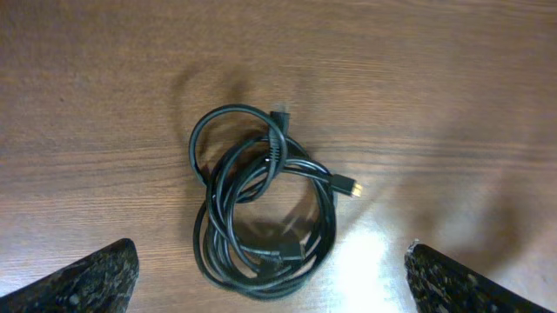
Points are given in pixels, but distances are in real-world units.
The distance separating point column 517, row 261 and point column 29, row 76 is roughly 21 inches.
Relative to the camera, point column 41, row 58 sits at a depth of 9 inches.
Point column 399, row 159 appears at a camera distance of 11 inches.
